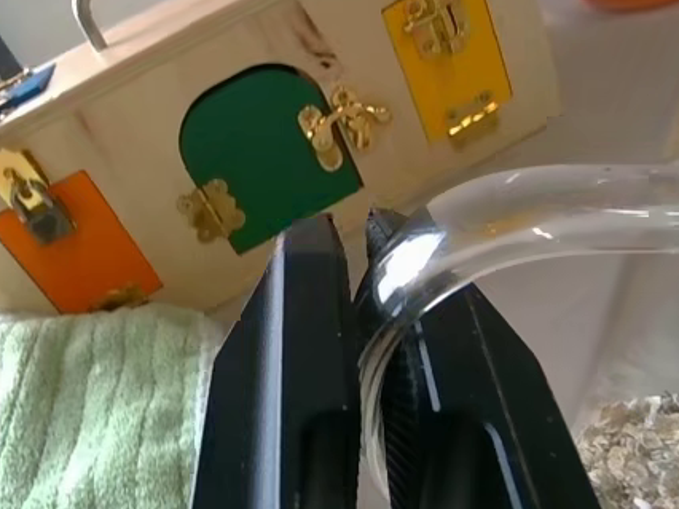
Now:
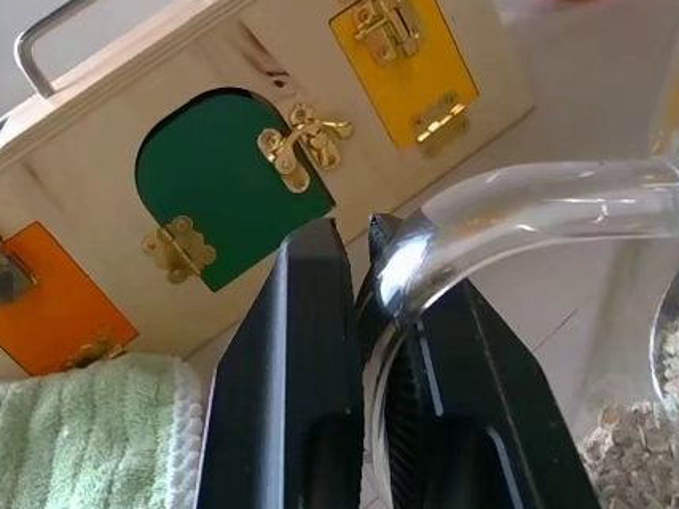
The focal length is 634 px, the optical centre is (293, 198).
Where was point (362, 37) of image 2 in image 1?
[411, 29]
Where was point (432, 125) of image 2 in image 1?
[465, 120]
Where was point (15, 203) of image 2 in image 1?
[64, 150]
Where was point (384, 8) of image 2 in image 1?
[436, 4]
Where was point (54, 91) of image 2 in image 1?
[107, 45]
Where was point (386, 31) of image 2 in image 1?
[434, 26]
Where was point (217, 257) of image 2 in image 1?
[246, 222]
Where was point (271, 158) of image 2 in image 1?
[309, 135]
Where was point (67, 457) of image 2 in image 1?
[99, 392]
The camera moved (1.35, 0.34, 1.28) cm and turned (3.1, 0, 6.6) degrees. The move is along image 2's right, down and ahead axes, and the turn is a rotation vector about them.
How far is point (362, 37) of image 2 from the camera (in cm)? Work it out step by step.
Match in image 1: (411, 29)
Lens distortion: small
With the camera's turn undone = (411, 29) rotated by (-3.1, 0, -6.6) degrees = (391, 53)
Disparity in x = 391 - 362 = 29 px
Pixels from centre = 391 - 293 = 98 px
Depth = (focal length * move right - pixels from centre * move ahead) / disparity = (634 * 1.35 - 98 * 1.28) / 29 = (855.9 - 125.44) / 29 = 730.46 / 29 = 25.2 cm
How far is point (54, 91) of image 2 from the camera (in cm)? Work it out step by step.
Match in image 1: (107, 45)
Lens distortion: small
With the camera's turn undone = (107, 45) rotated by (-3.1, 0, -6.6) degrees = (95, 103)
Disparity in x = 95 - 54 = 41 px
Pixels from centre = 95 - 293 = -198 px
Depth = (focal length * move right - pixels from centre * move ahead) / disparity = (634 * 1.35 - (-198) * 1.28) / 41 = (855.9 - (-253.44)) / 41 = 1109.34 / 41 = 27.1 cm
